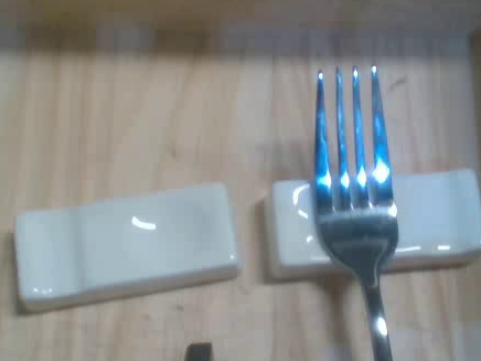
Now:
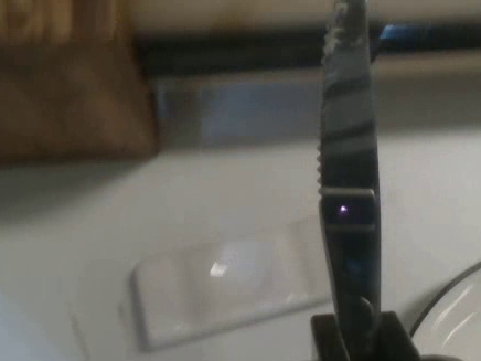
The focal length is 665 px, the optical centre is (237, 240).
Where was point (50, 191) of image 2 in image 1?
out of view
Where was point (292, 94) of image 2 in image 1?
out of view
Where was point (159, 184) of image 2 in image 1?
out of view
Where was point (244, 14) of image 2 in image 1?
out of view
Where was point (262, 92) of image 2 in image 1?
out of view
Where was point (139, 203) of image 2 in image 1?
out of view
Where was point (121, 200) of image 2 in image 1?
out of view
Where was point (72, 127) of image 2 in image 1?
out of view
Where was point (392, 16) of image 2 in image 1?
out of view
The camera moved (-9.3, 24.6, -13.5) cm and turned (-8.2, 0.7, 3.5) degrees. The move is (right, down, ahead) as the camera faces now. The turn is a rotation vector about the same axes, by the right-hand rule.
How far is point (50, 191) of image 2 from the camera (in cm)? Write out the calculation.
In image 1: out of view, so can't triangulate
Depth by eye ≈ 34.7 cm
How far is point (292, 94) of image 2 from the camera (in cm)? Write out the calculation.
In image 1: out of view, so can't triangulate
Depth by eye ≈ 36.1 cm
